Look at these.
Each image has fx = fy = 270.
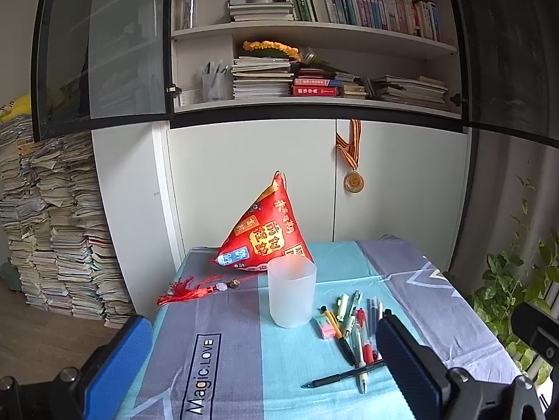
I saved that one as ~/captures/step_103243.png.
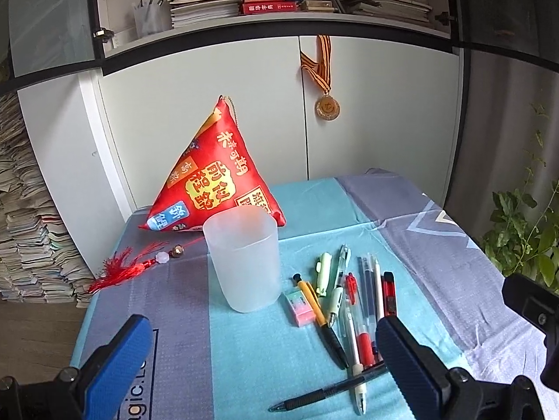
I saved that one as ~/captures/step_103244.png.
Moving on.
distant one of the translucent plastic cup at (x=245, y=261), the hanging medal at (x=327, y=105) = the hanging medal
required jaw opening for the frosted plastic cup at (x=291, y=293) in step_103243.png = 70 mm
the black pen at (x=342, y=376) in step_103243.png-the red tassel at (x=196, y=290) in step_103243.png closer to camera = the black pen
